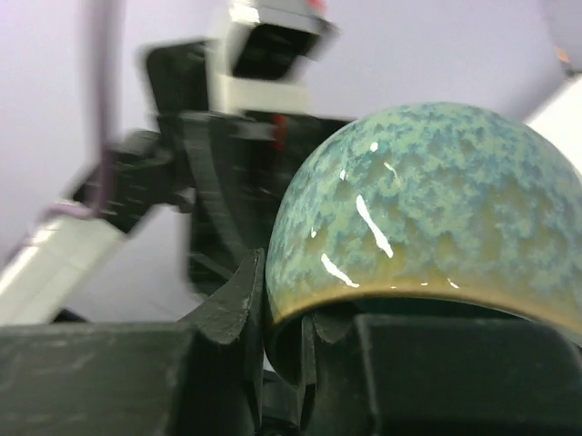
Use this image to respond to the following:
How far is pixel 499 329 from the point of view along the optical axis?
0.034 meters

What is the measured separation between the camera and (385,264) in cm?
7.9

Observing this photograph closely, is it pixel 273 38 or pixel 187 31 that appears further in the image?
pixel 187 31

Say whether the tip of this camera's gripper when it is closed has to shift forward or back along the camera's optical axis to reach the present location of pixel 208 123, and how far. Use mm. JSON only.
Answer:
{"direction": "forward", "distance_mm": 25}

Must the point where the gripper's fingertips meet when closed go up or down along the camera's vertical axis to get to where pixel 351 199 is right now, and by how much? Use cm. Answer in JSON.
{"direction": "up", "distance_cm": 2.3}

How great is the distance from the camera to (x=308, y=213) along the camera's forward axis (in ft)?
0.326

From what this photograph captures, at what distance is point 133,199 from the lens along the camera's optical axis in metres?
0.275

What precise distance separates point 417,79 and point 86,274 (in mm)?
607

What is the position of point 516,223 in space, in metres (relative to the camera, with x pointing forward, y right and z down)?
(0.077, 0.049, 0.002)

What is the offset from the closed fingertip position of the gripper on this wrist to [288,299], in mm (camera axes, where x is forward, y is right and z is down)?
(-54, 3, 3)

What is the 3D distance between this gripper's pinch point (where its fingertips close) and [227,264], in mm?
64

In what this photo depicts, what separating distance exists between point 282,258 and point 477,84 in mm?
721

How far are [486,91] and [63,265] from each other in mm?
740

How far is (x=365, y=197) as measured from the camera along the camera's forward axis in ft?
0.290

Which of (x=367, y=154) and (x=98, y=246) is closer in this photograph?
(x=367, y=154)

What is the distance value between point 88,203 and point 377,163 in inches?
10.53

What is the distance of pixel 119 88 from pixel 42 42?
0.398ft

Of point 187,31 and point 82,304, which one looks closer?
point 187,31

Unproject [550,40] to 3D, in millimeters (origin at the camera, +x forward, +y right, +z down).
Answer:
(670, 495, -334)

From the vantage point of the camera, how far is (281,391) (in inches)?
18.69

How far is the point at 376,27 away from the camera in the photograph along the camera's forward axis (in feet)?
1.964

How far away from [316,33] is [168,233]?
0.535m

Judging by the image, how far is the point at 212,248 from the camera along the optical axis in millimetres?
205

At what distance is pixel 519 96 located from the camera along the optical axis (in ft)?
2.289

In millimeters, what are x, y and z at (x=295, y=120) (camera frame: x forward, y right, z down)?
(206, 3, -56)

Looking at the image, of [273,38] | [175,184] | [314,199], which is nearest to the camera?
[314,199]

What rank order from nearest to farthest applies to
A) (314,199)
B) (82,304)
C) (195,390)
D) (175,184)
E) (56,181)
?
(195,390) < (314,199) < (175,184) < (56,181) < (82,304)
